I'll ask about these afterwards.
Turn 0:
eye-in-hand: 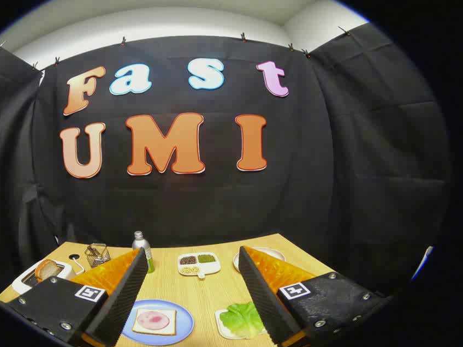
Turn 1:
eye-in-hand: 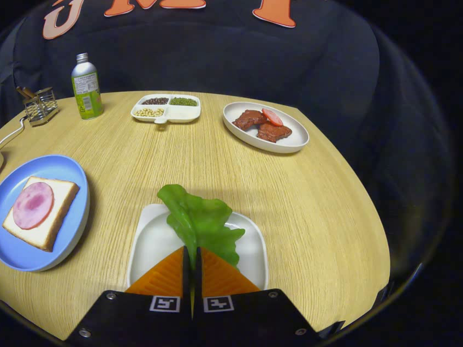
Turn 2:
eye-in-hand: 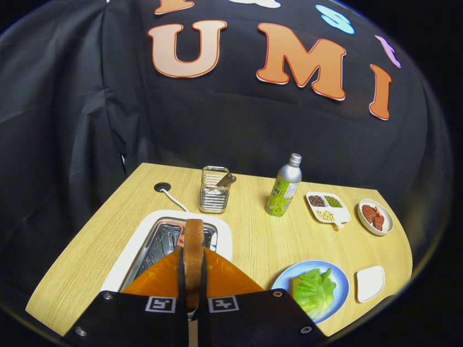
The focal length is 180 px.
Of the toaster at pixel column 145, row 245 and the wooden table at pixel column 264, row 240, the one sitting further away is the wooden table.
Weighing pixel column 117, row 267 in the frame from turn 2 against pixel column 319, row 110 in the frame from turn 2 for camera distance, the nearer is pixel column 117, row 267 in the frame from turn 2.
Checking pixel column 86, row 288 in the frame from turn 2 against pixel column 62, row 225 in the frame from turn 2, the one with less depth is pixel column 86, row 288 in the frame from turn 2.
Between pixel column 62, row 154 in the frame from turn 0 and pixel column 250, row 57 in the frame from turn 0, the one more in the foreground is pixel column 62, row 154 in the frame from turn 0.
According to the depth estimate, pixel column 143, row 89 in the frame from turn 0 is 27.6 inches from the camera.
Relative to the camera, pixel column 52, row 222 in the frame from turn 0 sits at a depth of 24.6 inches.
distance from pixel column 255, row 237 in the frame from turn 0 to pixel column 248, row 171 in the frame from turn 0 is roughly 16.0 inches
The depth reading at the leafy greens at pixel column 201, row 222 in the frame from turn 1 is 6.6 inches.
